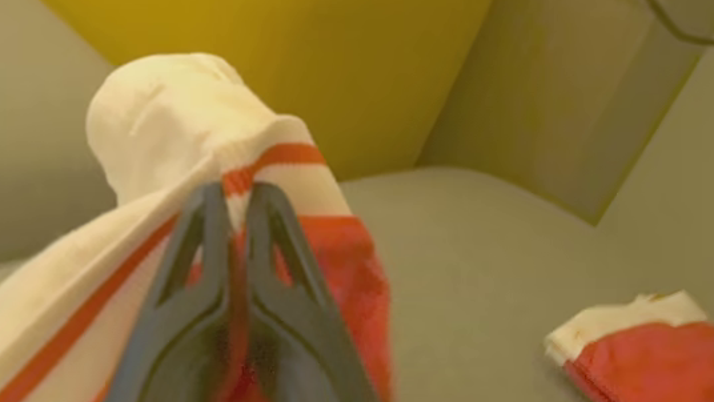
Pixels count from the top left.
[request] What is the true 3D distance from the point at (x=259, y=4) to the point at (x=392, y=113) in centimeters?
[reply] approximately 21.0 cm
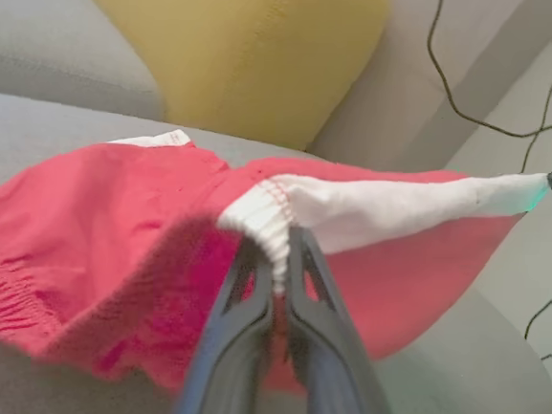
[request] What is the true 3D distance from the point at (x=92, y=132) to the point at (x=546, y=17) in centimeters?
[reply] approximately 84.1 cm
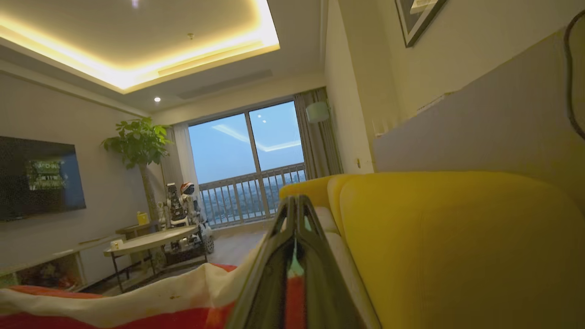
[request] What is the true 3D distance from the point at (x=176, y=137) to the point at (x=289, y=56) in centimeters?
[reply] approximately 240.1 cm
